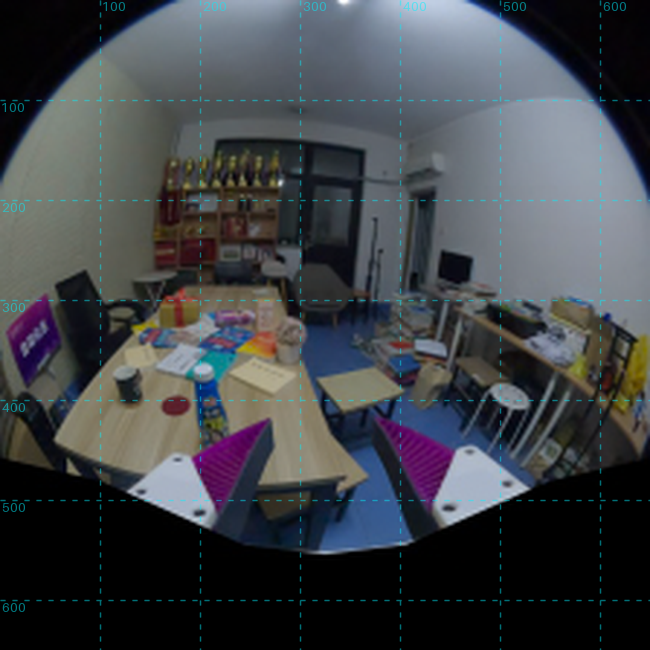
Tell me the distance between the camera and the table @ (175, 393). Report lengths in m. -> 0.66
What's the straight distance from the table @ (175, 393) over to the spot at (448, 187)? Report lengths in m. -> 3.34
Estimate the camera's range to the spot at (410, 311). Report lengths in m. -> 2.40
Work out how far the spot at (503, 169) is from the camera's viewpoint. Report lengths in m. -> 1.57
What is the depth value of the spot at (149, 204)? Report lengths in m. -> 2.40
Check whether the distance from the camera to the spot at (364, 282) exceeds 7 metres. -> Nope.
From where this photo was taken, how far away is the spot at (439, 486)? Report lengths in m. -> 0.07
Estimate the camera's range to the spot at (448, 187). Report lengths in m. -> 2.55
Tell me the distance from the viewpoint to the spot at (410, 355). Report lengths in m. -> 2.13
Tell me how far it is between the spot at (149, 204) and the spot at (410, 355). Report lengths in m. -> 3.56
